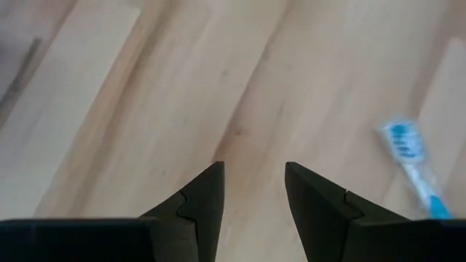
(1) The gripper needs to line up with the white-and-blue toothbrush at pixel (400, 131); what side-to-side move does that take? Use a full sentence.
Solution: In the left-right direction, the white-and-blue toothbrush at pixel (400, 131) is displaced from the claw by 4 in to the right.
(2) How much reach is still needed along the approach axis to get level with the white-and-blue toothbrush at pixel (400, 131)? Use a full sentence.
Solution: Only counting the approach direction, the white-and-blue toothbrush at pixel (400, 131) is forward of the fingertip plane by 3 in.
